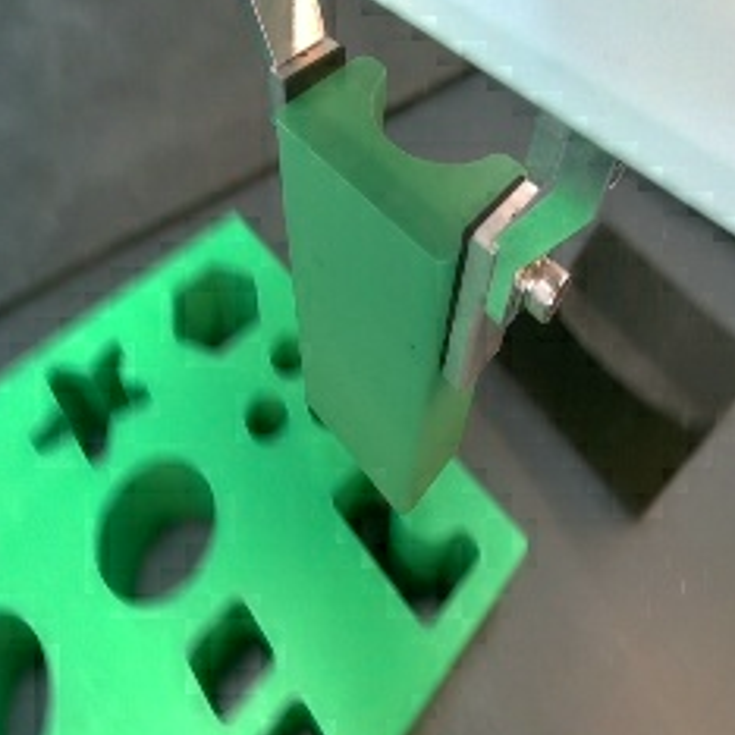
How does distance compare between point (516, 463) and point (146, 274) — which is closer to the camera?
point (516, 463)

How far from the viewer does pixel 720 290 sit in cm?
37.7

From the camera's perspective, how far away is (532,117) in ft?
1.565

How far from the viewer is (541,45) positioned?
70 millimetres

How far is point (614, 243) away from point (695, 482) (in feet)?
0.422

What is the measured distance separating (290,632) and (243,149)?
0.999ft

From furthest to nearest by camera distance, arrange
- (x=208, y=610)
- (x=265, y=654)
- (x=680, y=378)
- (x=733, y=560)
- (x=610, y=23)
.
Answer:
(x=680, y=378), (x=733, y=560), (x=265, y=654), (x=208, y=610), (x=610, y=23)

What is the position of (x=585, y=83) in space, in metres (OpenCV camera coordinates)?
(0.030, -0.029, 0.068)

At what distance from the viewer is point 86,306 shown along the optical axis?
0.342 metres

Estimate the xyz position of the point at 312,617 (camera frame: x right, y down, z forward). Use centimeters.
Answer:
(-2.3, 7.8, 20.3)

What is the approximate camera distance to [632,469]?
0.900 feet

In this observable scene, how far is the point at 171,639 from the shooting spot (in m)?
0.196

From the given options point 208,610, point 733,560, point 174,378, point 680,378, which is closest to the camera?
point 208,610

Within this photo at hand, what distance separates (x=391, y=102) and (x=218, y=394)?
0.305m

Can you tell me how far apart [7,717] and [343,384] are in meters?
0.204

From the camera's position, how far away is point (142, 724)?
0.596 feet

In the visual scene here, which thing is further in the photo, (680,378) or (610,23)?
(680,378)

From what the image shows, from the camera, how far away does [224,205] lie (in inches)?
15.67

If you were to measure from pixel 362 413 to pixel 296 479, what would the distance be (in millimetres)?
74

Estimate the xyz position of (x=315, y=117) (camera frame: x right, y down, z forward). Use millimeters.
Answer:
(-14, -50, 130)

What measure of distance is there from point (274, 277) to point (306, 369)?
11.7 cm

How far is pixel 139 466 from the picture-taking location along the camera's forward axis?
9.12 inches

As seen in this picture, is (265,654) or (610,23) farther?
(265,654)
